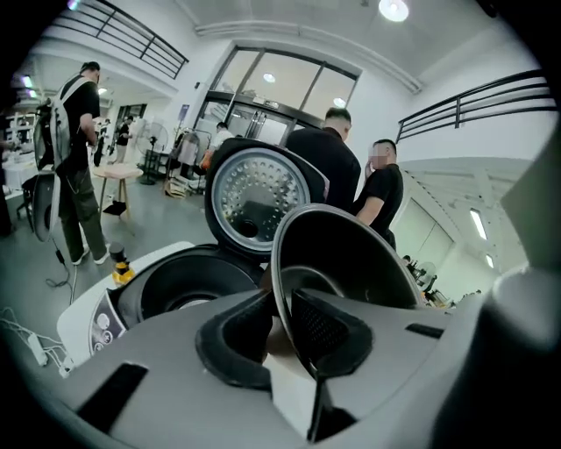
Pick the farther one: point (287,118) or point (263,172). point (287,118)
Compare the depth of point (165,244) and point (210,114); which is closer to the camera? point (165,244)
Could you work out the distance between point (210,114) and point (287,118) (centimetres)? A rough figure will do. Just the number. 206
What's the distance to point (285,119) from the camera position (centimetres)? A rough figure will do. Just the number. 257
